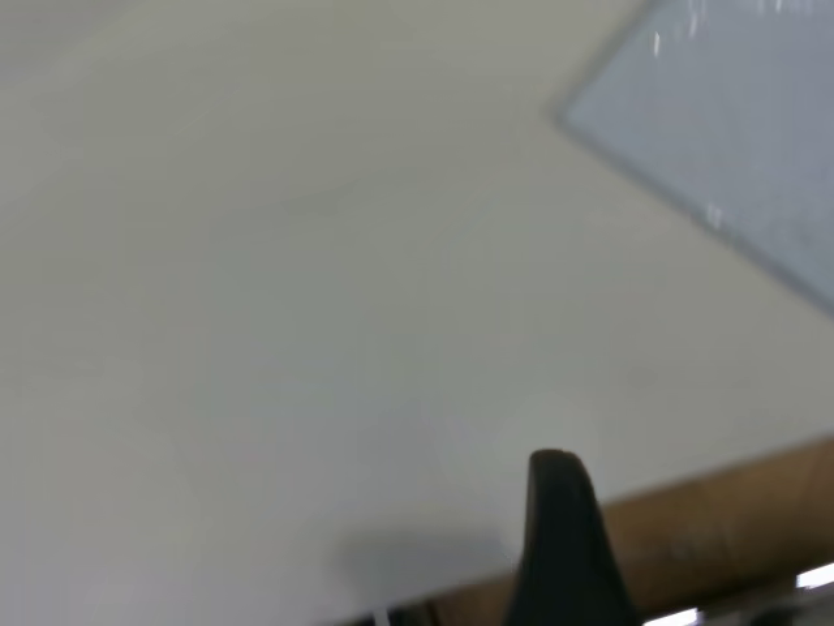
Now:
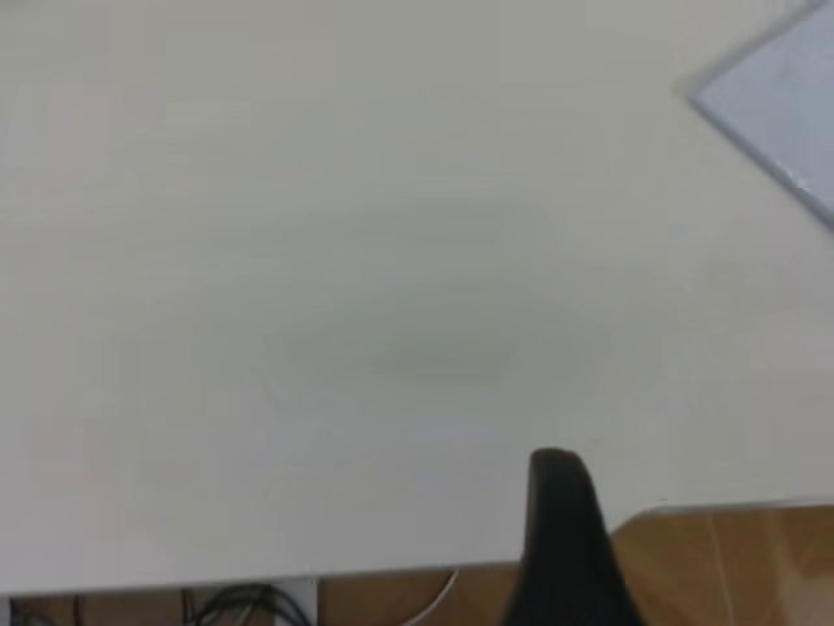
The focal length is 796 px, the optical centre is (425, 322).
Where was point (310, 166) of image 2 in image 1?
[223, 257]
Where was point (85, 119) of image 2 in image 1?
out of view
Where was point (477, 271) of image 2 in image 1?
[400, 328]
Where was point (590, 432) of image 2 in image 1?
[526, 455]
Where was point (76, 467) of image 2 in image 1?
[101, 593]
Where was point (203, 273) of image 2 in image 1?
[156, 388]
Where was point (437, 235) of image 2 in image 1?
[356, 300]
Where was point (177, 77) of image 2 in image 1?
[71, 192]
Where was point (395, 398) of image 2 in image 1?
[356, 465]
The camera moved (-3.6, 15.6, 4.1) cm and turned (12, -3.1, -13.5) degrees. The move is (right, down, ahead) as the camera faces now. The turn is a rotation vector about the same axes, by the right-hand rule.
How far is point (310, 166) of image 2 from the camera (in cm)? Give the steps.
In image 1: (223, 257)
Lens distortion: small
Corrected for the turn = (223, 257) rotated by (-12, 3.1, 13.5) degrees = (269, 383)
Disparity in y = 383 - 166 = 217 px
Pixels from centre = 383 - 322 = 61 px
Depth = (focal length * move down - pixels from centre * move ahead) / disparity = (796 * 15.6 - 61 * 4.1) / 217 = (12417.6 - 250.1) / 217 = 12167.5 / 217 = 56.1 cm
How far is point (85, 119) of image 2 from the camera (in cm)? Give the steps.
In image 1: out of view, so can't triangulate
Estimated depth ~ 57.7 cm
